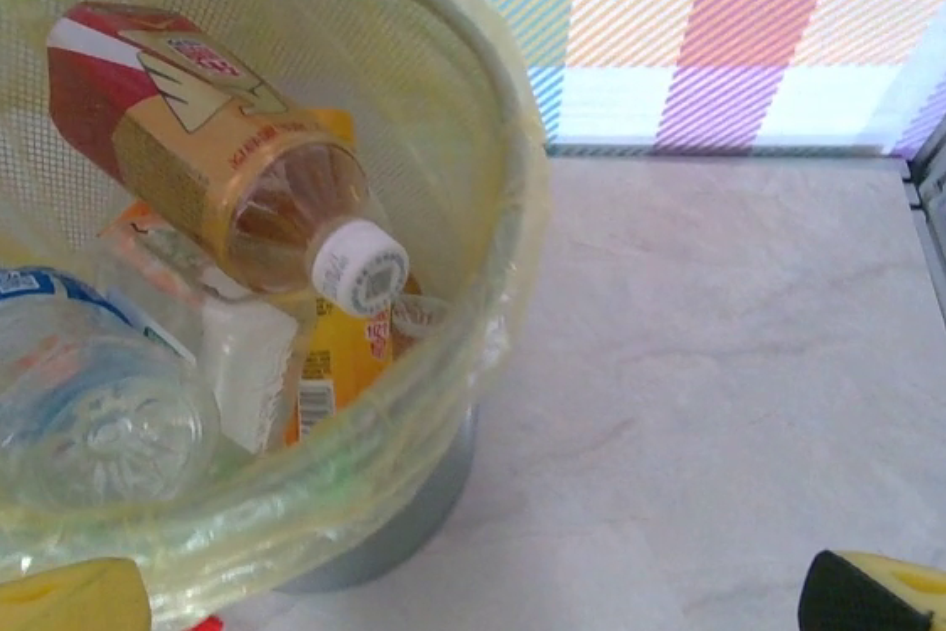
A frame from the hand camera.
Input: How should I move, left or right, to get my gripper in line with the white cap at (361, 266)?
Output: Left
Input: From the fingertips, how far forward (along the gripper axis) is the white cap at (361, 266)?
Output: Approximately 137 mm
